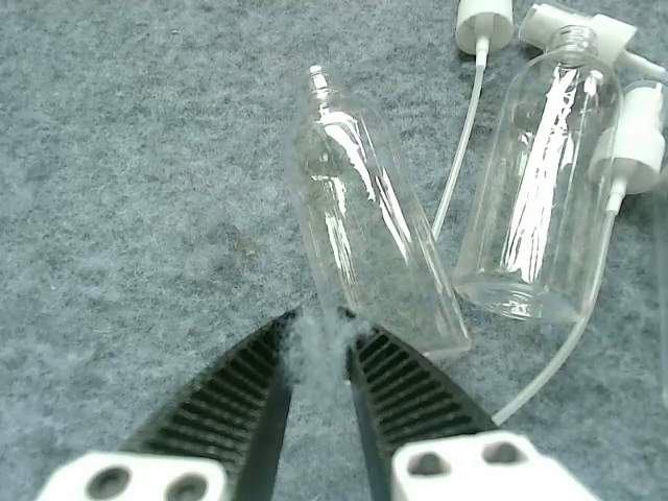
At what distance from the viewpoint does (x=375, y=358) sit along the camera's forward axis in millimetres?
108

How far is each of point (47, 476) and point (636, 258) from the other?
223 mm

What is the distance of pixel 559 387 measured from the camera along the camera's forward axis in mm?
165

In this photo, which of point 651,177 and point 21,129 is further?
point 21,129

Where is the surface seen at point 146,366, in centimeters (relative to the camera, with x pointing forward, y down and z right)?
(16.7, 4.1, -6.6)

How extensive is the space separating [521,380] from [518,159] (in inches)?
3.06

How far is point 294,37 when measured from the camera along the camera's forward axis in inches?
8.29

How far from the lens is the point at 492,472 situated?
0.07m

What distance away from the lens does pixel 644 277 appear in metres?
0.18

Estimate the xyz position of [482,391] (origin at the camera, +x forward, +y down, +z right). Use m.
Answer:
(0.165, 0.049, 0.052)

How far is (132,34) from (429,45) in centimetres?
13.2

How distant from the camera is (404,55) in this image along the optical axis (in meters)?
0.21

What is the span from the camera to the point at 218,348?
0.555 feet

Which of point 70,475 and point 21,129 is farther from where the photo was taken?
point 21,129

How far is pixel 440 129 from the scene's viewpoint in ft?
0.64

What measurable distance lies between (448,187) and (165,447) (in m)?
0.14

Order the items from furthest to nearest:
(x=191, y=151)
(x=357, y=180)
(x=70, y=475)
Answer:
(x=191, y=151) > (x=357, y=180) > (x=70, y=475)

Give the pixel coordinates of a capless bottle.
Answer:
(365, 230)
